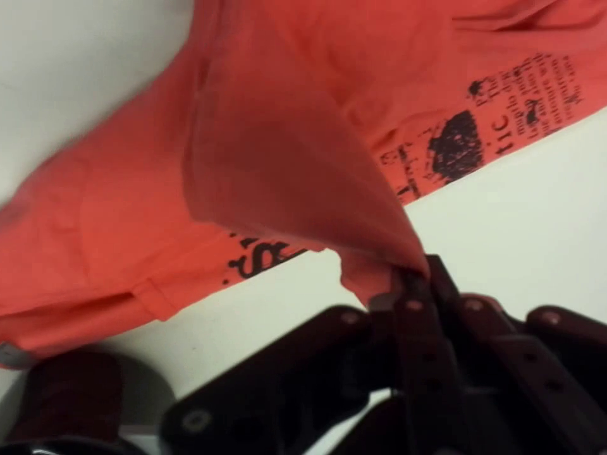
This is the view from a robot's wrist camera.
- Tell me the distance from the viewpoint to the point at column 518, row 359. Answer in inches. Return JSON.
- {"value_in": 4}
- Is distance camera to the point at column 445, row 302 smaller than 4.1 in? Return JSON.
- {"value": false}
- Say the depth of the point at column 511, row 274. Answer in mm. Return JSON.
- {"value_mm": 347}
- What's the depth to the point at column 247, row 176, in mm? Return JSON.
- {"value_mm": 171}
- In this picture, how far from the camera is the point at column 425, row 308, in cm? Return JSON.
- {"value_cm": 12}
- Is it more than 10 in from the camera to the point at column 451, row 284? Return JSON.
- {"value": false}
